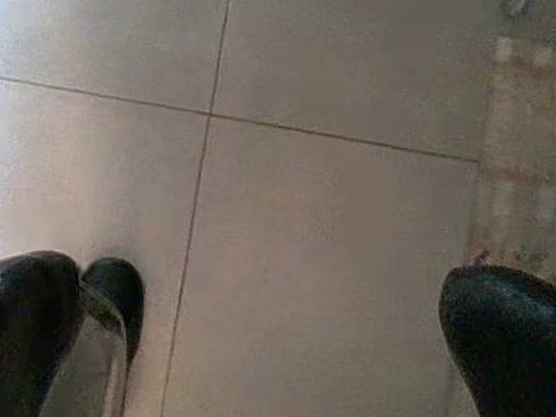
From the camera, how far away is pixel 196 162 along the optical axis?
0.60m

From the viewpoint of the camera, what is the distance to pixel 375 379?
2.125ft

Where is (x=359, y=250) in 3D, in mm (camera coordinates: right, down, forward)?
(88, 46, 639)

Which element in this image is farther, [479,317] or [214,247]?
[214,247]

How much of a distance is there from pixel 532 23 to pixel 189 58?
378 mm

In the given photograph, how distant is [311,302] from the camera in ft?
2.07

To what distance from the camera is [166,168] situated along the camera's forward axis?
598 millimetres

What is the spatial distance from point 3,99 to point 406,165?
43.4cm

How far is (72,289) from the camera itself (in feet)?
0.32

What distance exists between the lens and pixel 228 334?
615 millimetres

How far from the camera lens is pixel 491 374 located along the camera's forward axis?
9.0 centimetres

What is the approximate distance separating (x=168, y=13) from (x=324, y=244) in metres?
0.30

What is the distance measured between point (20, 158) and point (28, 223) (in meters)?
0.07

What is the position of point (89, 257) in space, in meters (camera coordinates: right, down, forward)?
(-0.200, 0.052, 0.586)

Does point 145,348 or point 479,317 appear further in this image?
point 145,348

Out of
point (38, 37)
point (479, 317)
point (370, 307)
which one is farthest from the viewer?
point (370, 307)

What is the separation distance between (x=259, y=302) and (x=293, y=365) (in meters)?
0.08

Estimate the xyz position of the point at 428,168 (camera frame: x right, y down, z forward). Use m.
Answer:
(0.163, -0.043, 0.651)

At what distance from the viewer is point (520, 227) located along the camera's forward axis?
26.48 inches

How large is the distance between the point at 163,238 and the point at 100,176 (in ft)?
0.31

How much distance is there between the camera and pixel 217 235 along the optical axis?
2.000 feet

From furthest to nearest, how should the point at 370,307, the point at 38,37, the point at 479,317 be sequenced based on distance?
the point at 370,307, the point at 38,37, the point at 479,317

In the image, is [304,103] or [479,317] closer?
[479,317]
